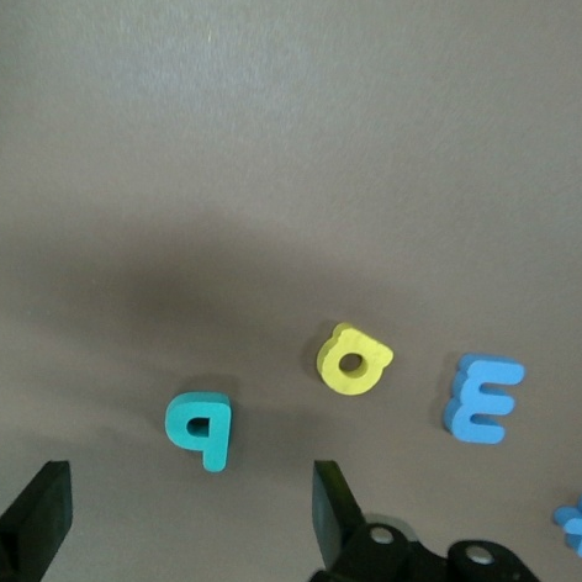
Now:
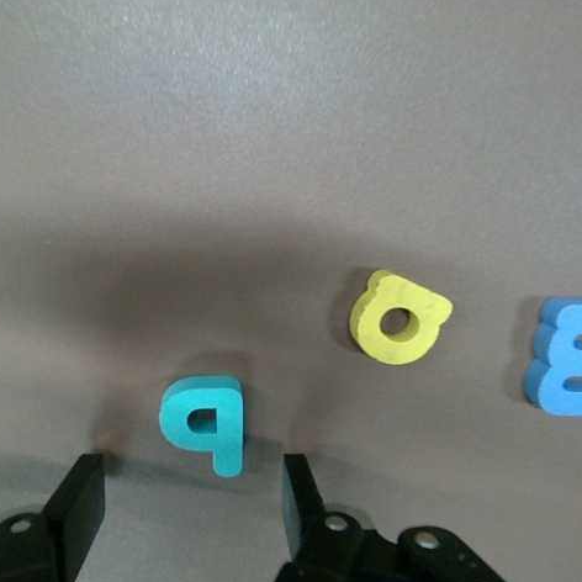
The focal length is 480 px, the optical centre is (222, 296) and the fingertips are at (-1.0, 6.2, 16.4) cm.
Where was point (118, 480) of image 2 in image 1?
[124, 469]
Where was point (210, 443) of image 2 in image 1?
[202, 444]
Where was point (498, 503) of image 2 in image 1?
[419, 507]
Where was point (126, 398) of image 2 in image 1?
[138, 404]
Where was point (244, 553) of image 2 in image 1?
[220, 536]
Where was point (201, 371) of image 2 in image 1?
[200, 388]
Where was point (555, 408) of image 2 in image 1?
[464, 436]
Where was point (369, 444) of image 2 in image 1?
[324, 454]
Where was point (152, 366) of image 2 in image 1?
[161, 380]
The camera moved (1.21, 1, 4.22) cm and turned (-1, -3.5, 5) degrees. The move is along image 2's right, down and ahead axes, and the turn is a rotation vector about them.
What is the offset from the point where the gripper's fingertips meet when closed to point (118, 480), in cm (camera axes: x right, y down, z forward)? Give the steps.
In image 1: (124, 469)
Lens distortion: small
Without the rotation = (124, 469) rotated by (1, 3.5, -5) degrees = (169, 464)
Disparity in x = 169 - 118 = 51 px
Pixels from centre = 169 - 222 = -53 px
Depth = (focal length * move right - pixels from centre * move ahead) / disparity = (480 * 1.21 - (-53) * 4.22) / 51 = (580.8 - (-223.66)) / 51 = 804.46 / 51 = 15.8 cm
Right of the camera = (x - centre x) * depth / focal length = (118 - 222) * 15.8 / 480 = -3.4 cm
Down from the camera = (y - centre y) * depth / focal length = (480 - 296) * 15.8 / 480 = 6.1 cm
From the fingertips = (right, down, depth) - fingertips = (-3.4, 6.1, 15.8) - (-1.0, 6.2, 16.4) = (-2.4, -0.1, -0.6) cm
Between the fingers? maybe
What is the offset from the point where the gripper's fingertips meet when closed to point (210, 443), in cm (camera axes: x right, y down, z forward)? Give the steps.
In image 1: (202, 444)
Lens distortion: small
Without the rotation = (202, 444) rotated by (1, 3.5, -5) degrees = (244, 435)
Disparity in x = 244 - 210 = 34 px
Pixels from centre = 244 - 222 = 22 px
Depth = (focal length * move right - pixels from centre * move ahead) / disparity = (480 * 1.21 - 22 * 4.22) / 34 = (580.8 - 92.84) / 34 = 487.96 / 34 = 14.4 cm
Right of the camera = (x - centre x) * depth / focal length = (210 - 222) * 14.4 / 480 = -0.4 cm
Down from the camera = (y - centre y) * depth / focal length = (443 - 296) * 14.4 / 480 = 4.4 cm
From the fingertips = (right, down, depth) - fingertips = (-0.4, 4.4, 14.4) - (-1.0, 6.2, 16.4) = (0.6, -1.8, -2.0) cm
Between the fingers? no
